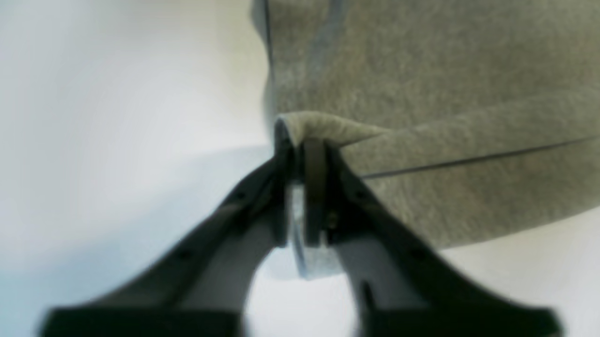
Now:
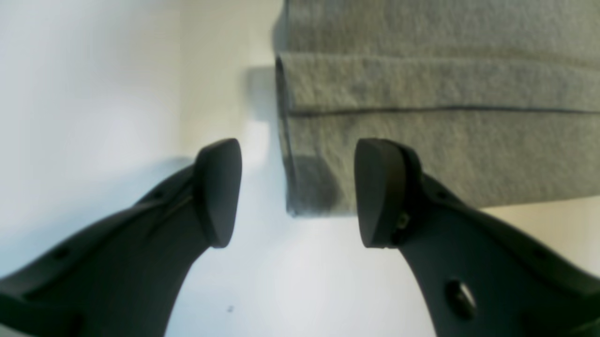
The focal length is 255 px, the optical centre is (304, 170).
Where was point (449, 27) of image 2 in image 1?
[434, 60]
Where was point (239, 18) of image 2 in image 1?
[228, 92]
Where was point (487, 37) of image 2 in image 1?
[475, 63]
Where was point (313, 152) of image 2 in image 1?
hidden
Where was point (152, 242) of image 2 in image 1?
on the gripper
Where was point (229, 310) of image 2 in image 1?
out of view
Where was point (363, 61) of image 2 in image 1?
[351, 112]
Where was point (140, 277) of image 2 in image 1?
on the gripper
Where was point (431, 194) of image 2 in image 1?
on the gripper
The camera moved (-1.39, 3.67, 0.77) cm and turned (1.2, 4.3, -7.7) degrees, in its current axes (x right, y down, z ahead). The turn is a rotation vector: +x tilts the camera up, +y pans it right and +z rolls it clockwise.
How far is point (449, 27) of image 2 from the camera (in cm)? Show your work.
In image 1: (434, 60)
Lens distortion: small
With the camera's turn undone = (434, 60) rotated by (-1.2, -4.3, 7.7) degrees = (422, 86)
Disparity in y = 86 - 27 = 59 px
Pixels from centre = 86 - 170 = -84 px
Depth = (focal length * move down - pixels from centre * move ahead) / disparity = (255 * 3.67 - (-84) * 0.77) / 59 = (935.85 - (-64.68)) / 59 = 1000.53 / 59 = 17.0 cm
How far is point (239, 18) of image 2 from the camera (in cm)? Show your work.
In image 1: (228, 92)
Lens distortion: small
With the camera's turn undone = (228, 92) rotated by (-1.2, -4.3, 7.7) degrees = (218, 85)
Disparity in y = 85 - 18 = 67 px
Pixels from centre = 85 - 170 = -85 px
Depth = (focal length * move down - pixels from centre * move ahead) / disparity = (255 * 3.67 - (-85) * 0.77) / 67 = (935.85 - (-65.45)) / 67 = 1001.3 / 67 = 14.9 cm
